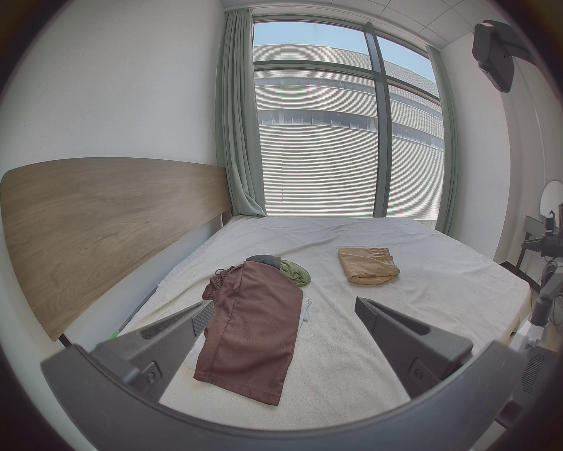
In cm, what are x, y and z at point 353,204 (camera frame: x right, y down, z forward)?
(79.4, -23.7, 157.7)

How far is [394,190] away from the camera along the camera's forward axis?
144.2 centimetres

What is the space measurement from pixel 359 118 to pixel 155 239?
6.485ft

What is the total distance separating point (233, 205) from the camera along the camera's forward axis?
4.628ft

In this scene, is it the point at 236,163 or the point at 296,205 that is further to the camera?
the point at 296,205

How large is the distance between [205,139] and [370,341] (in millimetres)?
1455

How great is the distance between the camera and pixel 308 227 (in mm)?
1133

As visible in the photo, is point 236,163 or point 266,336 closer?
point 266,336

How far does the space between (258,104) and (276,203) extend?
3.365 ft

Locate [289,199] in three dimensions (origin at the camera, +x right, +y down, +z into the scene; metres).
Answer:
(0.080, -0.268, 1.526)

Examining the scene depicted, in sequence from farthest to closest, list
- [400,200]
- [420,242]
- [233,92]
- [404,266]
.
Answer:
[400,200] → [233,92] → [420,242] → [404,266]

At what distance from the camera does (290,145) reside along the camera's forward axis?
1376mm

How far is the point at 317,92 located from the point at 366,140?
0.731m

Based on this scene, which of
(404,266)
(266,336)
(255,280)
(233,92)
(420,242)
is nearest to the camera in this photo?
(266,336)

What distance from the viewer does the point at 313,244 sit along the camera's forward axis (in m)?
0.845

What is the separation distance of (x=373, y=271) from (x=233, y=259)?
601 millimetres

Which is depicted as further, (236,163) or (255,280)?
(236,163)

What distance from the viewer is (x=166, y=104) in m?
0.535

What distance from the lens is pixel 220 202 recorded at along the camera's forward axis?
1.195 meters

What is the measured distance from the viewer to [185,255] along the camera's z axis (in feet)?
2.459

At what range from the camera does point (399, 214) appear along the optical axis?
1.510 m

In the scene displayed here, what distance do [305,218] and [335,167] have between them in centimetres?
63.5

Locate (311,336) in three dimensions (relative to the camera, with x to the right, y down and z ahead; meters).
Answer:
(0.077, 0.286, 0.335)
